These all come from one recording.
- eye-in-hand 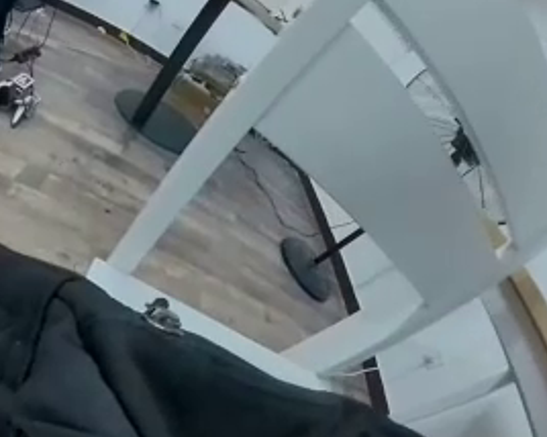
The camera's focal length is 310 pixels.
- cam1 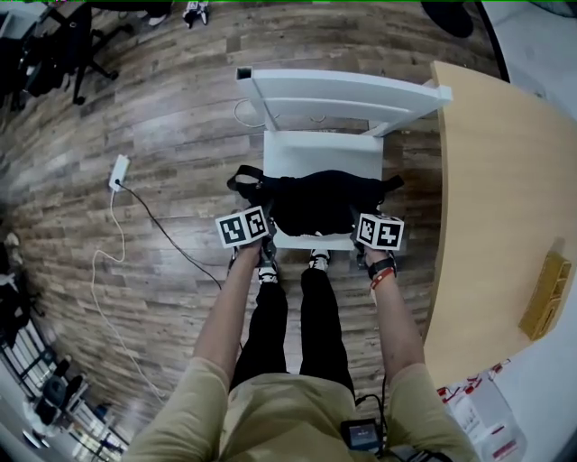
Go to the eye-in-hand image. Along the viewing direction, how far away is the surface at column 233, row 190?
roughly 1.75 m
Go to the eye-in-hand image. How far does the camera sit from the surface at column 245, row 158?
roughly 2.28 m
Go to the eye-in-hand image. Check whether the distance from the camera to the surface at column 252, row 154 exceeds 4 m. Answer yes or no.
no
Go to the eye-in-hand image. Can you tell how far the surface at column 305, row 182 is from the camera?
roughly 2.95 m
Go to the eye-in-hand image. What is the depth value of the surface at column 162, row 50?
roughly 2.41 m
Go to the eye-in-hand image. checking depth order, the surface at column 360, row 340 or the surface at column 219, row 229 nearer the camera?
the surface at column 360, row 340
